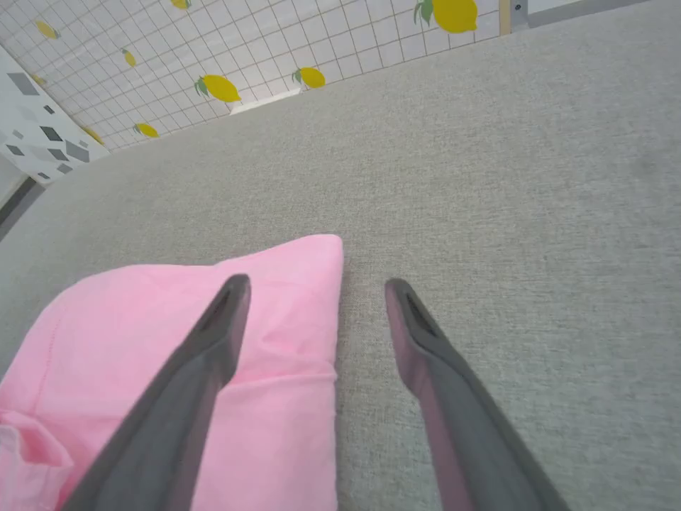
Checking: how far is pixel (640, 322) from my camera right now? (in mm) A rough figure will do. Say it as you would aloud.
Answer:
One hundred forty-three millimetres
Checking: how far is pixel (298, 256) from my camera right now? (in mm) A rough figure will do. Say it as you would aloud.
Answer:
One hundred eighty-five millimetres
Checking: how far is pixel (154, 398) from my camera right now? (in mm) A rough figure will do. Say it as you would aloud.
Answer:
Sixty-one millimetres
Checking: how far is pixel (646, 70) from my camera right now? (in mm) A rough figure will do. Say it as you would aloud.
Answer:
Two hundred twenty-two millimetres
Checking: how far is pixel (630, 151) from my camera right now? (in mm) A rough figure will do. Say it as you would aloud.
Answer:
One hundred eighty-eight millimetres
Checking: how far is pixel (14, 293) from my camera right now? (in mm) A rough figure will do. Say it as you would aloud.
Answer:
Three hundred thirty-one millimetres
What's the depth of pixel (370, 477) in this frame? (in mm) A rough figure will do. Say it as you would aloud.
Answer:
One hundred forty-four millimetres
